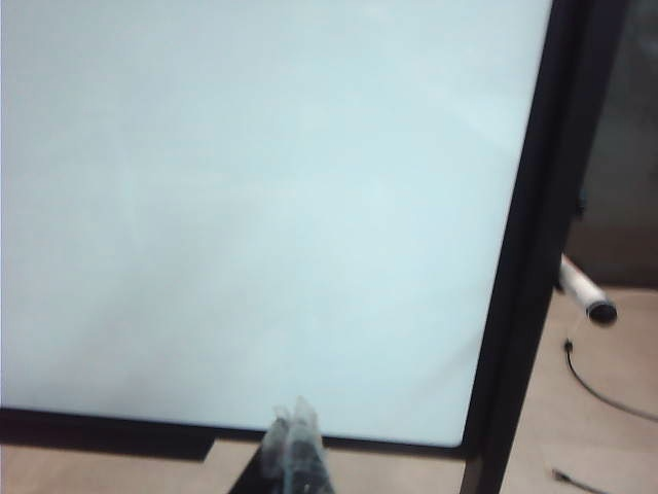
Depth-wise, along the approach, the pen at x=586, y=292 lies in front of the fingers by 17.4 centimeters.
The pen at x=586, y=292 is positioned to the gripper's right.
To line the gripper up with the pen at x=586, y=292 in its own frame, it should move 16.1 centimeters right and 9.5 centimeters down.
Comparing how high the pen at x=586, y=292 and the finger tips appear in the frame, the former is higher.
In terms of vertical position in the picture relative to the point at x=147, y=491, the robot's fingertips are further up.
